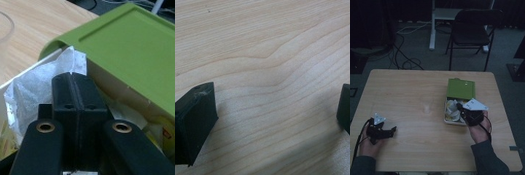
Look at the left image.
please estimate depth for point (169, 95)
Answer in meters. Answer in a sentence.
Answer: Seen from the camera, point (169, 95) lies at a depth of 0.169 meters.
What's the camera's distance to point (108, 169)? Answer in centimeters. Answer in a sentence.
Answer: Seen from the camera, point (108, 169) lies at a depth of 7.6 centimeters.
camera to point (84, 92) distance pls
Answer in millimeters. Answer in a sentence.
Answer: In camera coordinates, point (84, 92) has a depth of 97 millimeters.
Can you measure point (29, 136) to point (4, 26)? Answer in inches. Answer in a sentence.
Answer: As the crow flies, point (29, 136) to point (4, 26) is 8.6 inches.
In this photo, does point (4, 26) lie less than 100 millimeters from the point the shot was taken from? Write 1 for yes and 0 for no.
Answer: 0
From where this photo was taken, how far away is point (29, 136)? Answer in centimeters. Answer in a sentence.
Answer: The z-distance from the camera to point (29, 136) is 6.7 centimeters.
